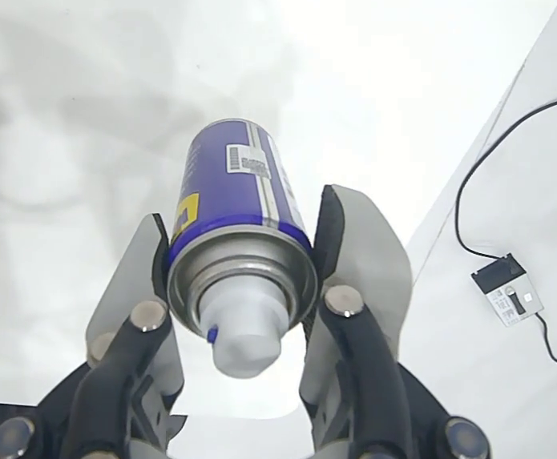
The camera is separated from the purple spray can seen at (236, 186) by 113 millimetres.
The distance from the camera to the spot at pixel (448, 44) is 181 millimetres.
Seen from the camera, the spot at pixel (53, 289) lies at a depth of 258 millimetres.
Going straight from the purple spray can seen at (236, 186) to the spot at pixel (492, 133) covers 938 millimetres.
From the camera's viewpoint, the farther of the spot at pixel (8, 55) and the spot at pixel (241, 306) is the spot at pixel (8, 55).
